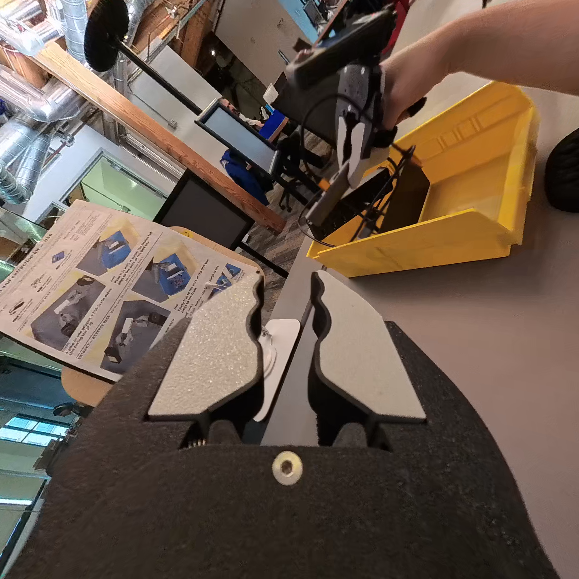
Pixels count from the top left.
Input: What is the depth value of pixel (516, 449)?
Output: 0.21 meters
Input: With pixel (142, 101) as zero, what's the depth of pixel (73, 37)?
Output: -1.94 meters
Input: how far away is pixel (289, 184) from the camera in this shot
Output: 2.06 meters
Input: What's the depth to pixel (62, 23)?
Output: 2.10 meters
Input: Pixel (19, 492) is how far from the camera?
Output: 3.75 meters
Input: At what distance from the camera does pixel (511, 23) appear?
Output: 0.24 meters
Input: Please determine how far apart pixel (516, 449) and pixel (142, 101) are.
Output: 6.03 meters
